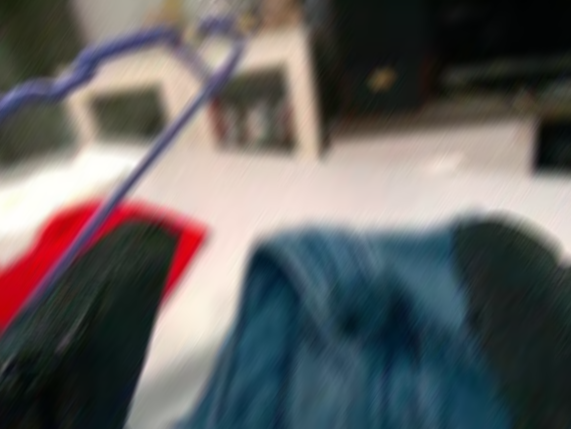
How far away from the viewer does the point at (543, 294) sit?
approximately 73mm
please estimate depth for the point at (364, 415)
approximately 207mm
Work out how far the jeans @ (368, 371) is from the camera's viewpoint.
approximately 219mm
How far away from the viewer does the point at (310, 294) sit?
approximately 213mm
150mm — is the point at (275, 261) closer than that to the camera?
no
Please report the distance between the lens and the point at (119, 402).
approximately 75mm
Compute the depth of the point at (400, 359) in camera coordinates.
approximately 221mm
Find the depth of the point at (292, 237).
approximately 225mm
